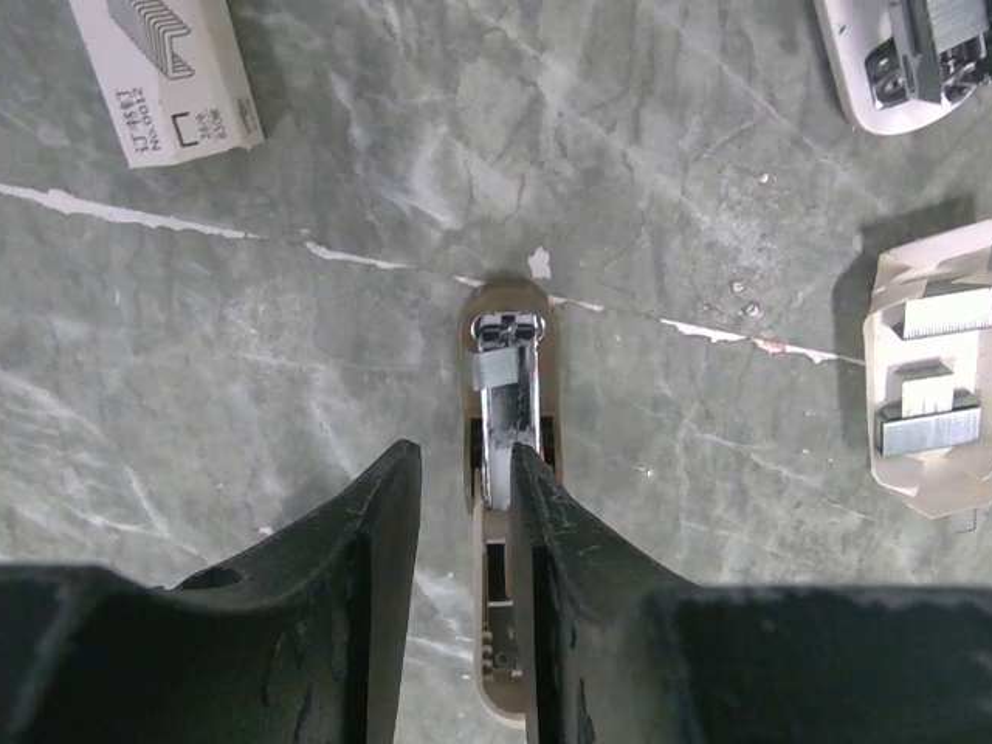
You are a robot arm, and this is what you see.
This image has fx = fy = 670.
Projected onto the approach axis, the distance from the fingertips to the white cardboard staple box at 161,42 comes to 0.06 metres.
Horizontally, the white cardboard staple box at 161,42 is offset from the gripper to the left.
